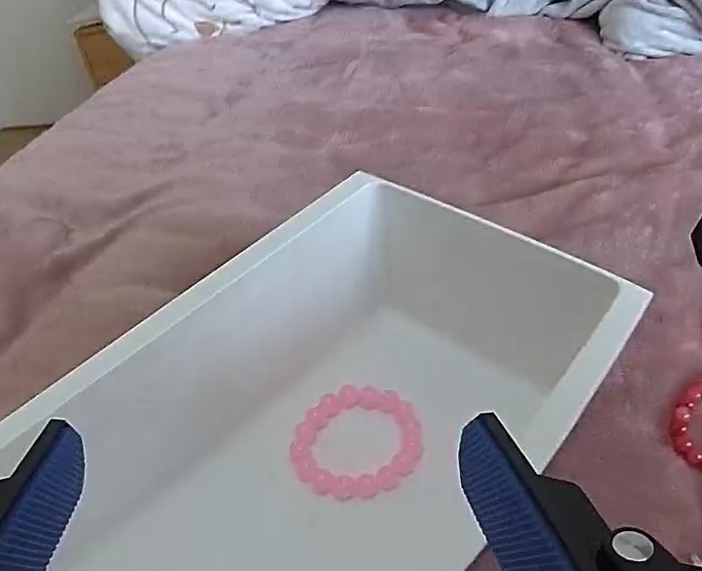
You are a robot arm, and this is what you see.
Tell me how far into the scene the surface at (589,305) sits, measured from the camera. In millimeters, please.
284 millimeters
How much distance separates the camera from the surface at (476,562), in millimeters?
262 millimeters
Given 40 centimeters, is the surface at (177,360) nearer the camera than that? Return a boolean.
true
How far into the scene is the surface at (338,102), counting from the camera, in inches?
25.5 inches
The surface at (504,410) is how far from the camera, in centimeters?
33.6 centimeters
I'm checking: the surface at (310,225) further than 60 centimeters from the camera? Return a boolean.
false
